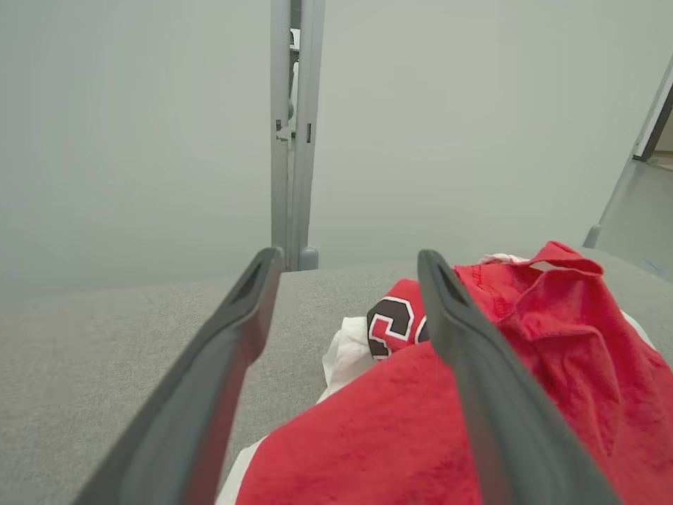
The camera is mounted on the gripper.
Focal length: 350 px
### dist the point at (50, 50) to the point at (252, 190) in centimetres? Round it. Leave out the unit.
36

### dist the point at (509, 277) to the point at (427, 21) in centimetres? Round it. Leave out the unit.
57

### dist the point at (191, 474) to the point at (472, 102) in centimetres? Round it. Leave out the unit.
80

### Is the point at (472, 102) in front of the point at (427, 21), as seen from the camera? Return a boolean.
False

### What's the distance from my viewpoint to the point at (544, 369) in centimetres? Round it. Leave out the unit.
19

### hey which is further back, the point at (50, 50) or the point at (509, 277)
point at (50, 50)

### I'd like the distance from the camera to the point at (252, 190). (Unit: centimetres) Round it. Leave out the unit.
67

